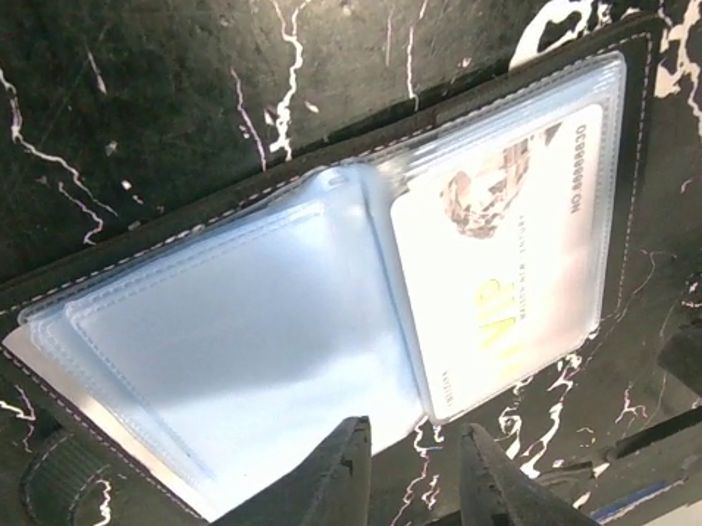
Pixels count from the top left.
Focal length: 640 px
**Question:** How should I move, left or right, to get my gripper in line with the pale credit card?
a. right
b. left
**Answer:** a

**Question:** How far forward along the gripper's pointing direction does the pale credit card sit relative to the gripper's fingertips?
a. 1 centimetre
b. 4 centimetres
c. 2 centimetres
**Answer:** b

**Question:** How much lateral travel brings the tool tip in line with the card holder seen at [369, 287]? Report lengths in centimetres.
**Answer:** 1 centimetre left

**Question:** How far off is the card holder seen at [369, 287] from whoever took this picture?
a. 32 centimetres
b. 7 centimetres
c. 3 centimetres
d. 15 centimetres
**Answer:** d

